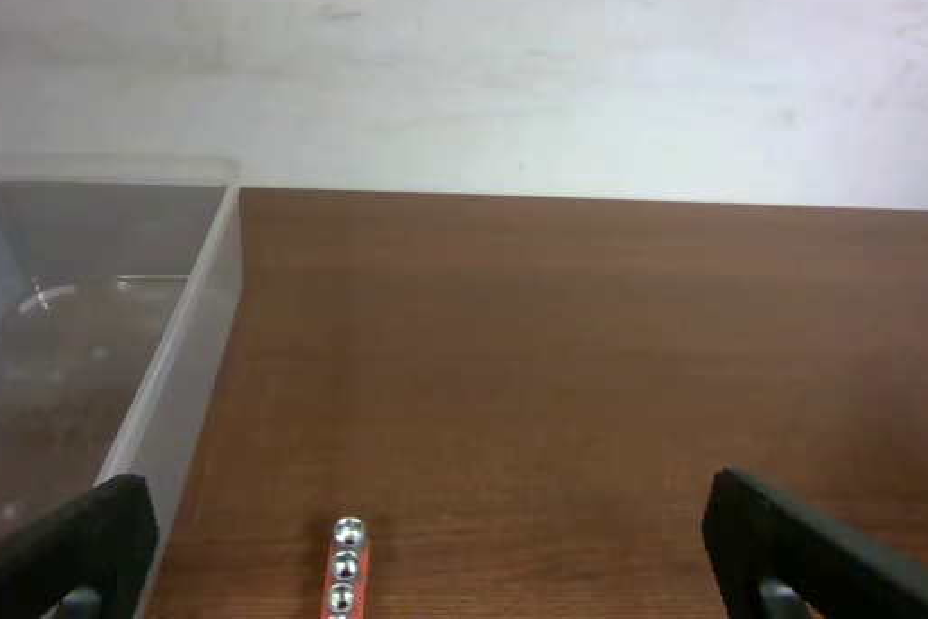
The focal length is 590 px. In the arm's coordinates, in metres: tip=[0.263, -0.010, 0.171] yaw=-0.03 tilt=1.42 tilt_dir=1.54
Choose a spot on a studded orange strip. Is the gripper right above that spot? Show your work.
Studded orange strip: pixel (343, 567)
Going straight down, the gripper lands: below the image
Error right in the image: about -0.031 m
Error up in the image: about 0.085 m
Image right, in the arm's axes = (cos(yaw), sin(yaw)) = (cos(-0.03), sin(-0.03)) = (1.000, -0.030)
Image up, in the arm's axes = (-sin(yaw), cos(yaw)) = (0.030, 1.000)
Move = error right * image right + error up * image up = -0.031 * (1.000, -0.030) + 0.085 * (0.030, 1.000) = (-0.028, 0.086) m
New position = tip + move = (0.263, -0.010) + (-0.028, 0.086) = (0.235, 0.076) m
Distance to move = sqrt((-0.028)^2 + 0.086^2) = 0.090 m
Lined up (within 0.02 m)? 0.090 >= 0.02, so no
